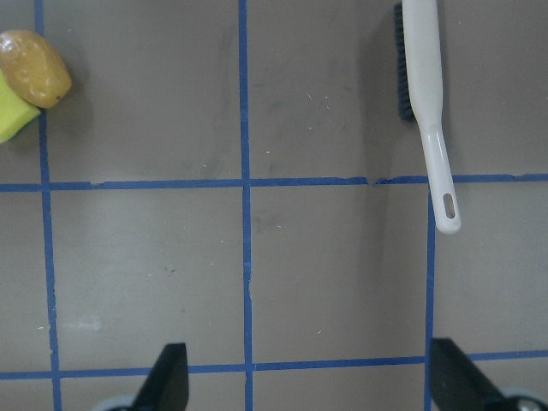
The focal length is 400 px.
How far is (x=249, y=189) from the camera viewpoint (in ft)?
1.633

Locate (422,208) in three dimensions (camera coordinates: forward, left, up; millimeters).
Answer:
(511, -189, -2)

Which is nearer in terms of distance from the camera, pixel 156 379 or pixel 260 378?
pixel 156 379

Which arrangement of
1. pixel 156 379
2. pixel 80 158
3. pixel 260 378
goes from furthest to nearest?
pixel 260 378, pixel 80 158, pixel 156 379

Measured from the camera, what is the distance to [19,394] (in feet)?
1.658

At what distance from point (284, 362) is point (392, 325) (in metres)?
0.149

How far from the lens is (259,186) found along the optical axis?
49.8cm

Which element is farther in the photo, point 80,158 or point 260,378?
point 260,378

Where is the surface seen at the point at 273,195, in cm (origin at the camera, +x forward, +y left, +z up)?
(50.0, 0.2, 1.4)

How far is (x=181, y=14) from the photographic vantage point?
476mm

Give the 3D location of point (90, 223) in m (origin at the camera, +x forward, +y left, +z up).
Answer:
(0.492, 0.229, -0.021)

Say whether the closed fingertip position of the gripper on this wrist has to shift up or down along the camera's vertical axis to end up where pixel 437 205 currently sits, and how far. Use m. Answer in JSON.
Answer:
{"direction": "up", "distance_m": 0.059}

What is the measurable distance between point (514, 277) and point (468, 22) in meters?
0.334

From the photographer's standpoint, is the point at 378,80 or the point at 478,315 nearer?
the point at 378,80

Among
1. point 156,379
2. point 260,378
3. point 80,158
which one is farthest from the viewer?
point 260,378

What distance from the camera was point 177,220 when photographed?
49.6 cm

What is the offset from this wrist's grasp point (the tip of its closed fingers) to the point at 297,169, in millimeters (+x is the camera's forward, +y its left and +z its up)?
(338, -16, 104)

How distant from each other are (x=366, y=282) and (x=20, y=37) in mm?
492

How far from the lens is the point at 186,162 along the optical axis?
0.491 metres

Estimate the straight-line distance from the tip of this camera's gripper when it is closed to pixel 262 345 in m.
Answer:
0.376

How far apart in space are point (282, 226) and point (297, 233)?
2.1 cm

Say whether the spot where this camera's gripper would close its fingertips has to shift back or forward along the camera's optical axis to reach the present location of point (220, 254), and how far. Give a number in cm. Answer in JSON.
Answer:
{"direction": "forward", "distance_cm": 34.2}

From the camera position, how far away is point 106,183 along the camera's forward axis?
1.603 ft

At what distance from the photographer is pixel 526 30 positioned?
49.7 centimetres

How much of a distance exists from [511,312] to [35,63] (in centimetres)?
65.3

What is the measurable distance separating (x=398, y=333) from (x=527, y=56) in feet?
1.285

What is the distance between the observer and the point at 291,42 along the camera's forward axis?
485 mm
